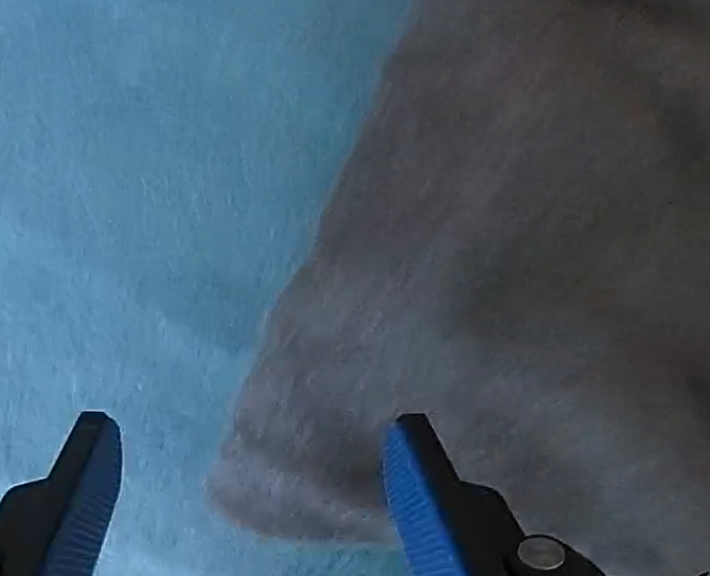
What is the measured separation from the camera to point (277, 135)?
0.579 feet

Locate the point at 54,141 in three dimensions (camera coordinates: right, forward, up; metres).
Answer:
(-0.082, 0.162, 0.040)

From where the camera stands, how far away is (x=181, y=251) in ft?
0.57

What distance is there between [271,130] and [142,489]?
0.11m

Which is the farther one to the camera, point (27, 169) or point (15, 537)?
point (27, 169)

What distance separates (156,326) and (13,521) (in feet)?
0.32

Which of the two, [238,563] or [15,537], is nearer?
[15,537]

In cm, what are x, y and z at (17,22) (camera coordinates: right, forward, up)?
(-9.4, 15.5, 7.6)

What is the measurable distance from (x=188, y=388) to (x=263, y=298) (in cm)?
3.4

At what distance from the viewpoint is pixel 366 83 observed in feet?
0.60

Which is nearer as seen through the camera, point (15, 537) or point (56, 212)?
point (15, 537)

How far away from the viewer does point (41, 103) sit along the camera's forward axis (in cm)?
16.0

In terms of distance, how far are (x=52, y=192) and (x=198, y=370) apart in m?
0.07

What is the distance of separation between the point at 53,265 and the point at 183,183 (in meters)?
0.04

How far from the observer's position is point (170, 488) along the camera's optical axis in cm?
18.3

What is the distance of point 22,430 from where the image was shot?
0.556 feet

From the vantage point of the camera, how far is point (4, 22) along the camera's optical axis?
15.4 cm

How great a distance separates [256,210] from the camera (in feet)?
0.58

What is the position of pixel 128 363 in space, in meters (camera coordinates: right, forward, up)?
(-0.063, 0.175, -0.022)

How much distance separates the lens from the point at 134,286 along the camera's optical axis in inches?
6.77

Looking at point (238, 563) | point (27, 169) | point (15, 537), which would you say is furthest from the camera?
point (238, 563)

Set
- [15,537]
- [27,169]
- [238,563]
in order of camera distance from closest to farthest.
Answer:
1. [15,537]
2. [27,169]
3. [238,563]

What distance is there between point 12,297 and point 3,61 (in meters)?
0.07
